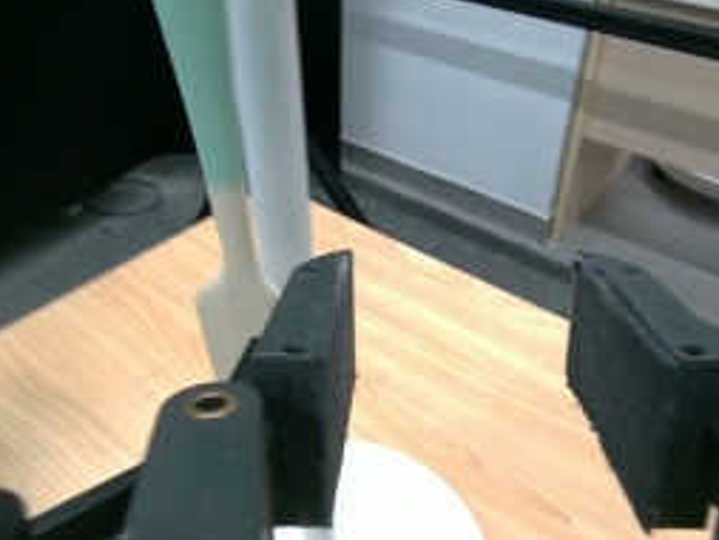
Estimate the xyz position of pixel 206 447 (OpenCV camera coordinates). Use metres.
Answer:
(-0.015, 0.017, 0.062)

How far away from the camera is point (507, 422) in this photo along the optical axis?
0.485 metres

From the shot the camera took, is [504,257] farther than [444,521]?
Yes

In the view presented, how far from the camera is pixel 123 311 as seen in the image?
596mm

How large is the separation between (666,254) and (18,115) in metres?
1.627

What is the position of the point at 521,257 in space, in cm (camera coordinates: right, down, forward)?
(43.3, -3.4, 161.7)

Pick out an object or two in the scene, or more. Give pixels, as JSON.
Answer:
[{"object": "spatula", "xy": [208, 135]}]

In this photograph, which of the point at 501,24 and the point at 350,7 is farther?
the point at 350,7

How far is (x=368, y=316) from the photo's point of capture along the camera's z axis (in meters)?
0.584

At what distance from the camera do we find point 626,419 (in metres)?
0.081

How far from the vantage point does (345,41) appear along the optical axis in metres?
1.760

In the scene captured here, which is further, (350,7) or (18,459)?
(350,7)

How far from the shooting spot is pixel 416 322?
57.5cm

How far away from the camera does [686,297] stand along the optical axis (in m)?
1.476

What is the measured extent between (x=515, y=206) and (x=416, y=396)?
1243mm

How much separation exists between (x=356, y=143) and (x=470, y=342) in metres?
1.469

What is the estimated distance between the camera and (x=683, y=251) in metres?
1.618

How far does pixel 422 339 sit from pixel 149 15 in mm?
1353
